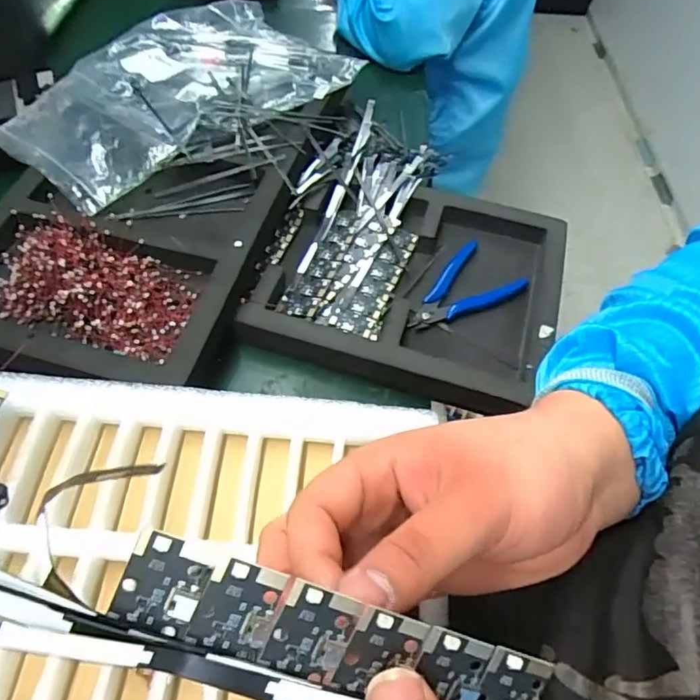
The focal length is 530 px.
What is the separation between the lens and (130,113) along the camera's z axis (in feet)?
1.67

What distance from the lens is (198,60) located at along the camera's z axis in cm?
58.0

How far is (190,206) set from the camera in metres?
0.48

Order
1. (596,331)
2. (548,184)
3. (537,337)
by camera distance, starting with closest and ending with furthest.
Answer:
(596,331)
(537,337)
(548,184)

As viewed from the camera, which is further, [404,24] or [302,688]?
[404,24]

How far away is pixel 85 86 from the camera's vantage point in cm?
53.0

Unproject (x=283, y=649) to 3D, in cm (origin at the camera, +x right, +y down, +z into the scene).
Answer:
(-1.9, 8.6, 15.5)

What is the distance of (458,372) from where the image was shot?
16.18 inches

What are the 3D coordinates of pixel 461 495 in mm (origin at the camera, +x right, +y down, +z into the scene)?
(40, 51, 190)

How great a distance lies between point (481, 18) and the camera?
783mm

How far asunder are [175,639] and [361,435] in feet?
0.60

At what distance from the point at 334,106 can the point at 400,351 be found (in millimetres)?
393

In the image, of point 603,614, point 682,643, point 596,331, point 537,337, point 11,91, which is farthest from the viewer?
point 11,91

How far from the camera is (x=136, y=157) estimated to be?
0.48 m

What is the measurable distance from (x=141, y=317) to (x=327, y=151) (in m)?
0.27

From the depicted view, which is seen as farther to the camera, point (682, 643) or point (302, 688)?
point (682, 643)

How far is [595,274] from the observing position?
162.3 centimetres

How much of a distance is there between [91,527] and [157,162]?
13.15 inches

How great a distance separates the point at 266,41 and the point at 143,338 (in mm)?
407

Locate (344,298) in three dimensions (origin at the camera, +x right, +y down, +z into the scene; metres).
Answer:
(-0.005, -0.045, 0.465)

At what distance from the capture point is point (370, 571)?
0.566ft

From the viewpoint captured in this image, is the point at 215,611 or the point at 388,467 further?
the point at 388,467

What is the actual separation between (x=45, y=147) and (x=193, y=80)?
0.508 feet
